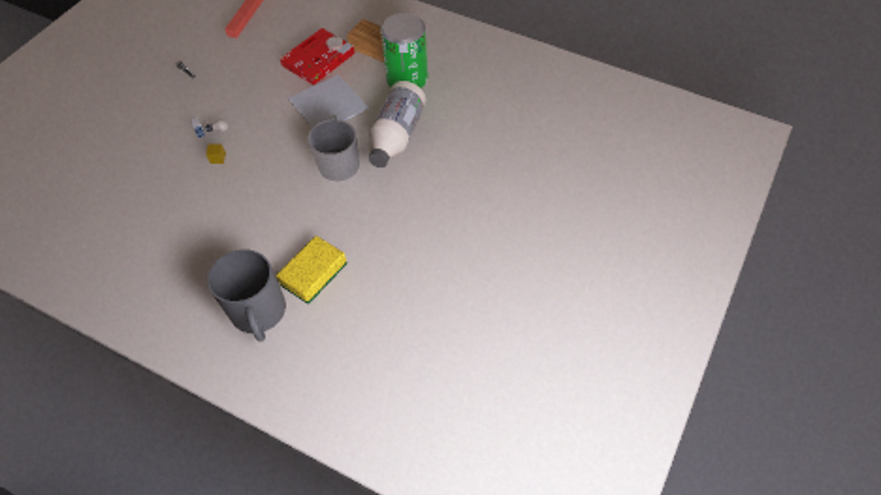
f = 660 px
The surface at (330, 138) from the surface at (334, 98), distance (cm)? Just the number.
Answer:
12.4
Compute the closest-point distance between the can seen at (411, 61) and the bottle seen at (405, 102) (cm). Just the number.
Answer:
3.3
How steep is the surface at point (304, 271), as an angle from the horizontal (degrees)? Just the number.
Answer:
0
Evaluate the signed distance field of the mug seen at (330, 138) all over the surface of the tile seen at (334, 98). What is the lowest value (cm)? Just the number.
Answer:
3.3
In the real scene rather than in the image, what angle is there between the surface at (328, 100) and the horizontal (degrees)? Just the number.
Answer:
0
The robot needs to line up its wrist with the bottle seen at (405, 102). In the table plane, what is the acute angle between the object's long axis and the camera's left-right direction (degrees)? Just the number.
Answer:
73
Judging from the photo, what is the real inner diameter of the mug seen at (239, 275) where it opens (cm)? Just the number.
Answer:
7.7
